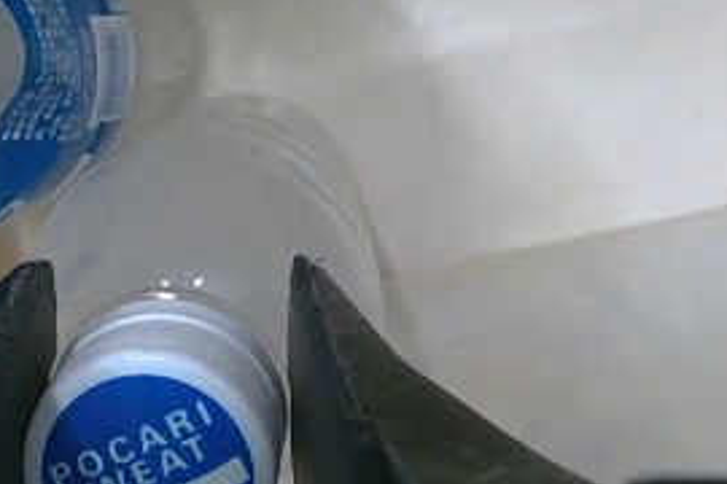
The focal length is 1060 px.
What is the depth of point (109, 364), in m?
0.115
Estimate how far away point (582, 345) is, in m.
0.291
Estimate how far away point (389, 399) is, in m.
0.094
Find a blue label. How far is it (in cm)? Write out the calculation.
Location: (146, 458)
Edges: (41, 478), (254, 478)
Size in the image = 254 - 41 = 213 px
Physical size ≈ 2.4 cm
Depth = focal length * physical size / size in the image = 1060 * 2.4 / 213 = 11.9 cm
